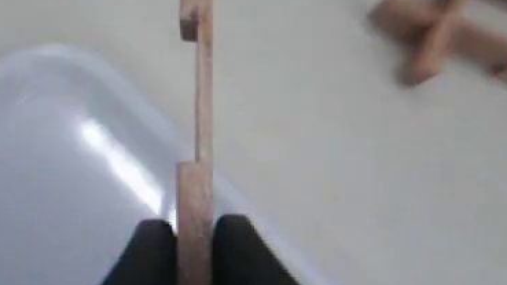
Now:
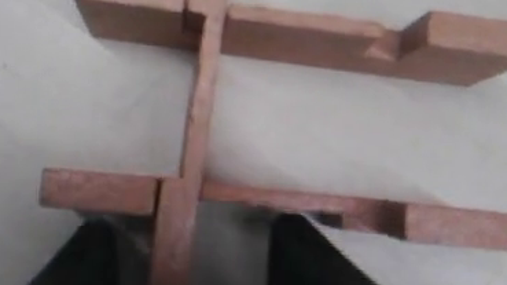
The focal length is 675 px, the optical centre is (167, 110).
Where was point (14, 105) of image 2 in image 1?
out of view
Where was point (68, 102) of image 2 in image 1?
out of view
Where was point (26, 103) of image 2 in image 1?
out of view
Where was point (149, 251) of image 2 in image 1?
on the gripper
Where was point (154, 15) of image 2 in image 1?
out of view
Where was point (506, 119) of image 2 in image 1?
out of view
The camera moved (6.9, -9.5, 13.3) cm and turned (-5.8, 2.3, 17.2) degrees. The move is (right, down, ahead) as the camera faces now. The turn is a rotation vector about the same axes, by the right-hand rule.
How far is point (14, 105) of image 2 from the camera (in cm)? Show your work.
Match in image 1: out of view, so can't triangulate
Estimated depth ≈ 13.0 cm
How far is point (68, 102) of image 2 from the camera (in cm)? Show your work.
Match in image 1: out of view, so can't triangulate
Estimated depth ≈ 13.0 cm
